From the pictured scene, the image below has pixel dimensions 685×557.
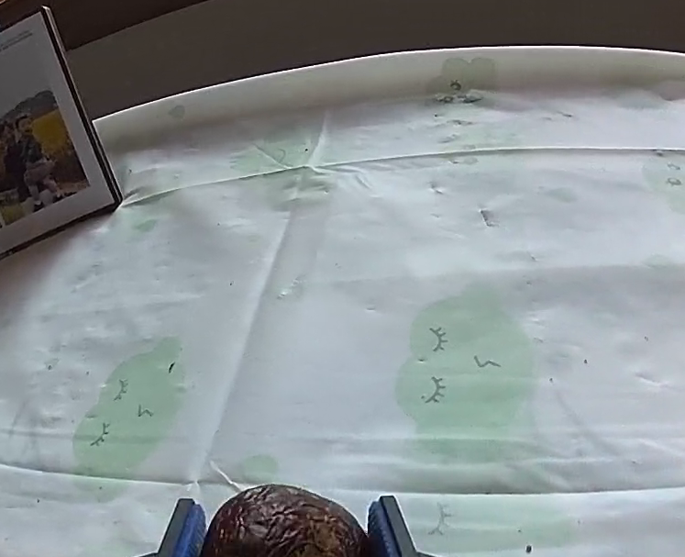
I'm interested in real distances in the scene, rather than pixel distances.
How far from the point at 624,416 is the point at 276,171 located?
0.225 meters

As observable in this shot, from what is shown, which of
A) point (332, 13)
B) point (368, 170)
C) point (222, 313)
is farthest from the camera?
point (332, 13)

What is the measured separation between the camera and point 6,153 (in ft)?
1.037

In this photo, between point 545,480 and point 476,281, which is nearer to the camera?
point 545,480

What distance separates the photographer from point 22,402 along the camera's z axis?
21.7 cm

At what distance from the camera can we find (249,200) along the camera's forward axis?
296mm

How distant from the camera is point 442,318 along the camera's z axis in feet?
0.660

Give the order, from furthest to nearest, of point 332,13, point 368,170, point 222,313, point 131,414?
point 332,13, point 368,170, point 222,313, point 131,414

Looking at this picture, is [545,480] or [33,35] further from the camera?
[33,35]

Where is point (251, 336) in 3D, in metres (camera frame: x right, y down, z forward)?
(-0.035, 0.022, 0.216)

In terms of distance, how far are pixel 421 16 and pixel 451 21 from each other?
3.4 cm

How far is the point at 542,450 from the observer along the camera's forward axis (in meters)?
0.152

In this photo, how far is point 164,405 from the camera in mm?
198

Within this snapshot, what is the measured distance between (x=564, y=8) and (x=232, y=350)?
1.853 ft

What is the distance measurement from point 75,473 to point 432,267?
6.25 inches

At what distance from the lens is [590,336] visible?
181mm

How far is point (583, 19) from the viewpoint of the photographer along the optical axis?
0.555 meters

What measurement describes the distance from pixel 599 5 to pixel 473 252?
50.2 centimetres

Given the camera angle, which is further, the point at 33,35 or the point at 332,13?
the point at 332,13

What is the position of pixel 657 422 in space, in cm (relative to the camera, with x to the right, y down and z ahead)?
(9.7, 4.0, 14.9)

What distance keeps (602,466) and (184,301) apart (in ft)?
0.593

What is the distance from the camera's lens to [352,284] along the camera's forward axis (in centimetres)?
22.6

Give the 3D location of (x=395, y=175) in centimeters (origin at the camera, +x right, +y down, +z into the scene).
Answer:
(2.7, -5.2, 28.3)
